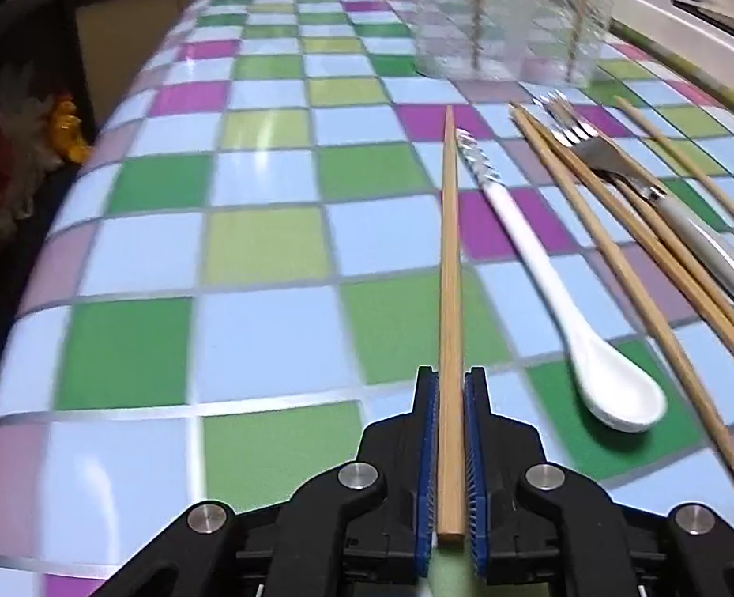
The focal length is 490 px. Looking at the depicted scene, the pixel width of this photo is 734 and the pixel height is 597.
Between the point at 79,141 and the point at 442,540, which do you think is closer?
the point at 442,540

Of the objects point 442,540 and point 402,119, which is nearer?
point 442,540

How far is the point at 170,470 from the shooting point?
0.403ft

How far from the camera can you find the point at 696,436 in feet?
0.410

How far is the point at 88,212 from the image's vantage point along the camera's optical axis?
0.197 meters

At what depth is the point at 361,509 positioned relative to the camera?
0.252 ft

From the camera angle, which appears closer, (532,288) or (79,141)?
(532,288)

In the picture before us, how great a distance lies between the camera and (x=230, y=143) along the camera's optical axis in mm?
240

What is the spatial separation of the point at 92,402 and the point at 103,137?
18.8cm

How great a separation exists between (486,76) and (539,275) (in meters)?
0.211

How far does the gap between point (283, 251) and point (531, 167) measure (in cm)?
13.6

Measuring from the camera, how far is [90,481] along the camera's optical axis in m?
0.117

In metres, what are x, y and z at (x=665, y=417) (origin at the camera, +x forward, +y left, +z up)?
(0.132, -0.094, -0.041)

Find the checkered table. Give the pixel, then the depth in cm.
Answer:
(152, 236), 18.8 cm

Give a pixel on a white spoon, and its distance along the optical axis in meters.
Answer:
[555,299], 0.163 meters

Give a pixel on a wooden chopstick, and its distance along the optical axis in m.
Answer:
(450,236), 0.187 m

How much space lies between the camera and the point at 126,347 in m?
0.150

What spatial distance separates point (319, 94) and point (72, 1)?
0.755 meters

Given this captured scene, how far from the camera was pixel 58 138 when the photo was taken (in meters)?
0.789

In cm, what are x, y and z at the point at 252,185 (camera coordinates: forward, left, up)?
(21.5, 5.4, 5.0)
